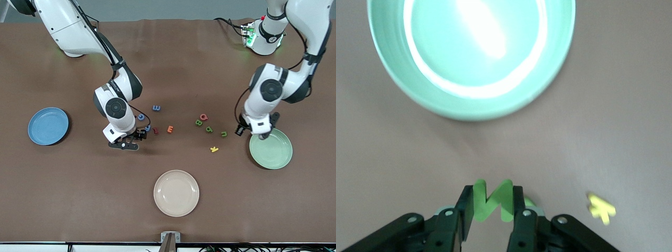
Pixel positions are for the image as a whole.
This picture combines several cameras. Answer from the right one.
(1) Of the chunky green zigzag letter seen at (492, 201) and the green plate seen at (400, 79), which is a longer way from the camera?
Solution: the green plate
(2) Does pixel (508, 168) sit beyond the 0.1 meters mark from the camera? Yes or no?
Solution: yes
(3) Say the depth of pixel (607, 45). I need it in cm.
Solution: 22.1 centimeters
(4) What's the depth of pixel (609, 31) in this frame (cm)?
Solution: 21.9 centimeters
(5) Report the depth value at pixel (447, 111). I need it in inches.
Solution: 8.2 inches
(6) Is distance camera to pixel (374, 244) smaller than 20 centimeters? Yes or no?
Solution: yes
